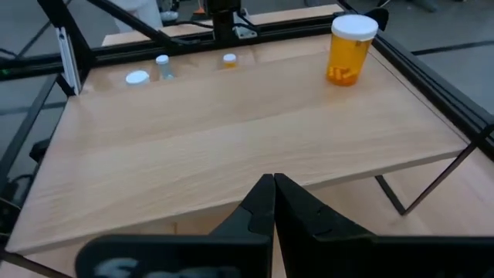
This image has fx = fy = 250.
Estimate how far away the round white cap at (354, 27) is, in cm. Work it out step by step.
Physical size ~ 4.4 cm
Opposite edges: (331, 27), (377, 27)
Size in pixels = 377 - 331 = 46 px
Distance from the camera = focal length * physical size / size in pixels = 250 * 4.4 / 46 = 23.9 cm
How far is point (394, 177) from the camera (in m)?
0.369
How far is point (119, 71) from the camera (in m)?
0.616
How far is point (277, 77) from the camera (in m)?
0.309
